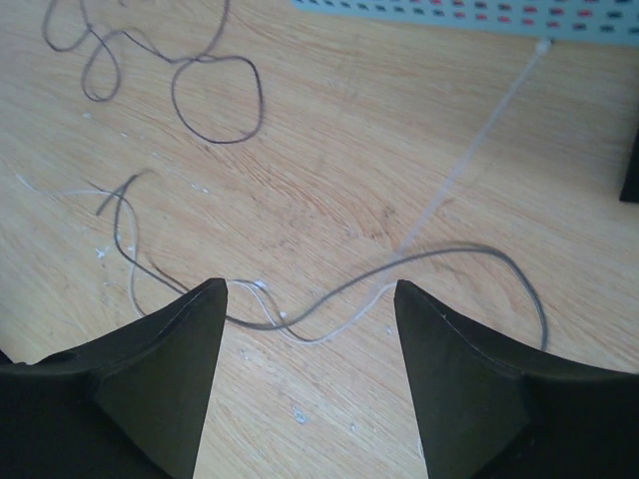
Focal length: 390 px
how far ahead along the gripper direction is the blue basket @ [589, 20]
approximately 17 cm
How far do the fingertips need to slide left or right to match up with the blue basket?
17 cm right
